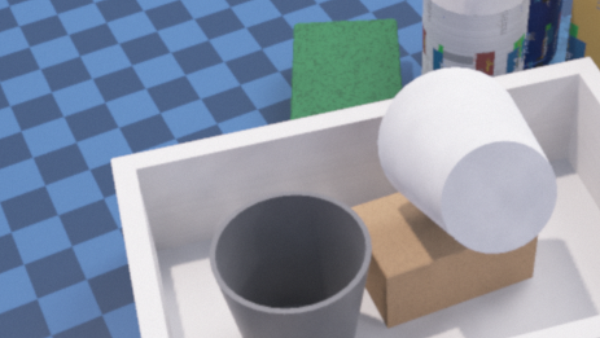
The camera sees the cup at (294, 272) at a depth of 61.2 cm.
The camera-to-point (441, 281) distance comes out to 60.1 cm.
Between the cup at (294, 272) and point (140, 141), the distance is 19.1 cm.
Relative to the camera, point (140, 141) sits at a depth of 74.9 cm.
